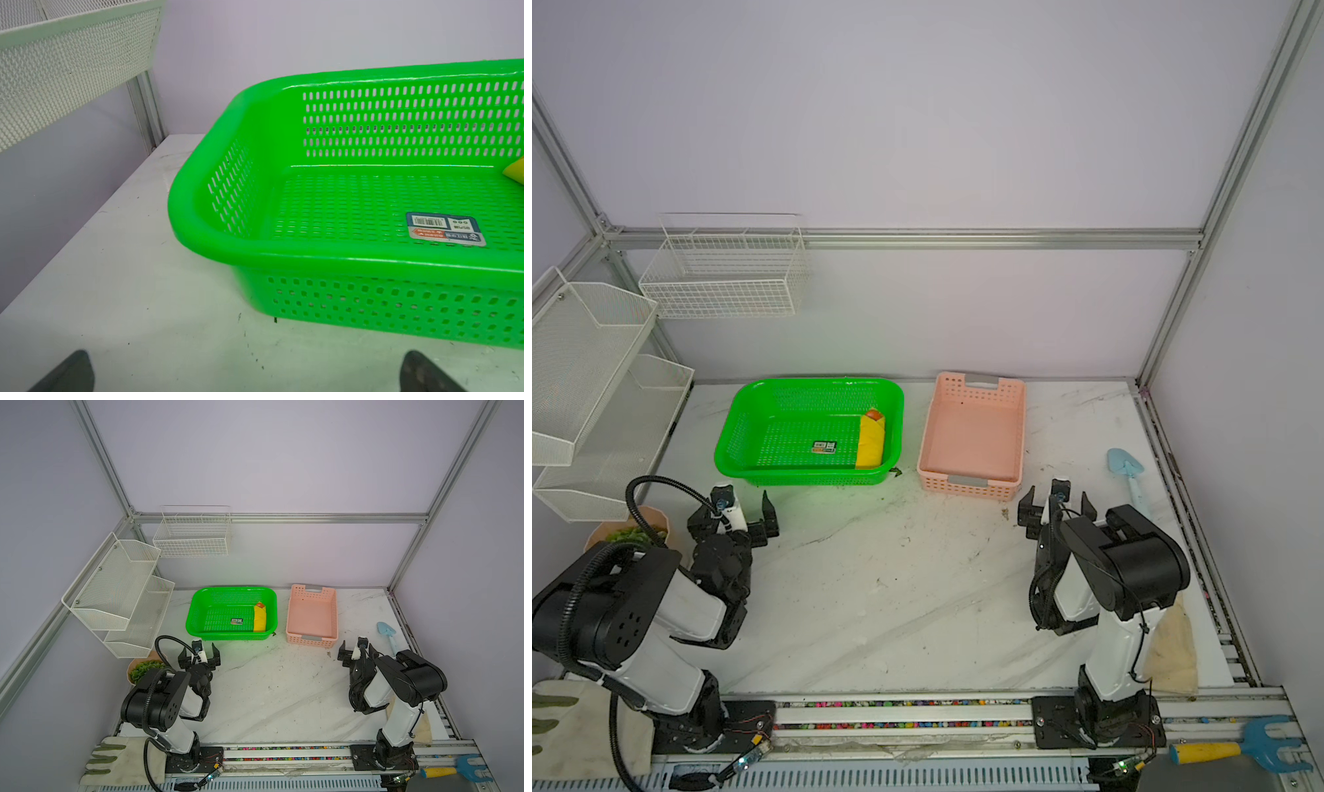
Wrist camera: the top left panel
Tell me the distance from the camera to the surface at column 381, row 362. 193 mm
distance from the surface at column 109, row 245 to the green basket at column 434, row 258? 297 mm
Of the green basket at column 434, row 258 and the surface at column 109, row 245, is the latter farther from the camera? Yes
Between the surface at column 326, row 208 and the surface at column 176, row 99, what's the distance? 338 mm
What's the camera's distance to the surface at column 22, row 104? 167 mm
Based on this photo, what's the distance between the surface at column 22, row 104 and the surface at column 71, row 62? 41 mm
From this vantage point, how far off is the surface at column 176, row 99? 518 mm
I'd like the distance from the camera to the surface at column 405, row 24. 405 mm
